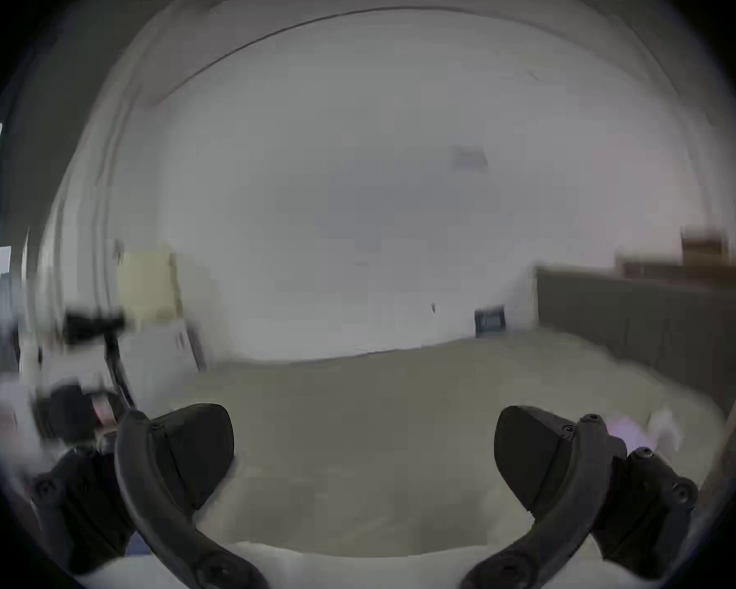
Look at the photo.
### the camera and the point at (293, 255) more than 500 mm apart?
Yes.

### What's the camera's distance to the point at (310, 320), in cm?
126.6 cm.

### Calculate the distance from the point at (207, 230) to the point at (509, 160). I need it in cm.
187.8 cm.

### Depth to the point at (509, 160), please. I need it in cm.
103.1 cm.

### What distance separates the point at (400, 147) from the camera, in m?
1.088 m.

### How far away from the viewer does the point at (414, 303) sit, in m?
1.202 m.

